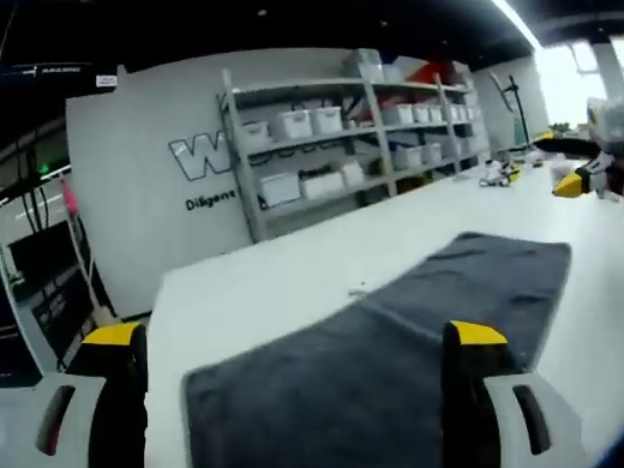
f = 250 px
[INFO] measured depth of point (102, 277): 6 feet
[INFO] measured depth of point (87, 210): 6 feet
[INFO] point (312, 147) z distance from camera: 10 feet
[INFO] distance point (154, 113) to point (312, 147): 6 feet
[INFO] nearer the camera, point (154, 113) or point (385, 335): Point (385, 335)
